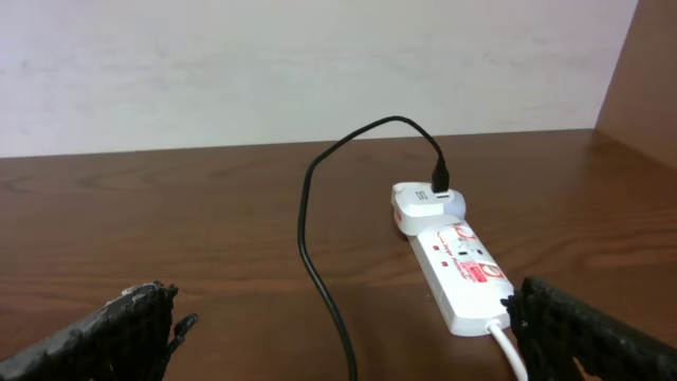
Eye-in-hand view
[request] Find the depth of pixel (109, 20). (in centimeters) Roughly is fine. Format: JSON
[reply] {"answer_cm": 50}
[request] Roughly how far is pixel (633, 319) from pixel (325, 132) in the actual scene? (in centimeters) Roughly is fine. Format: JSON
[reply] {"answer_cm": 48}
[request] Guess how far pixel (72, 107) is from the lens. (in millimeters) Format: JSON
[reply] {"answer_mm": 553}
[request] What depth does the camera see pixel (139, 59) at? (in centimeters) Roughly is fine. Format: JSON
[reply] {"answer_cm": 53}
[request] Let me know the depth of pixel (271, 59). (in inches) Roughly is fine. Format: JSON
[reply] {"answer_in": 22}
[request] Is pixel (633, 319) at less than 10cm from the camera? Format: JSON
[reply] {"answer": false}
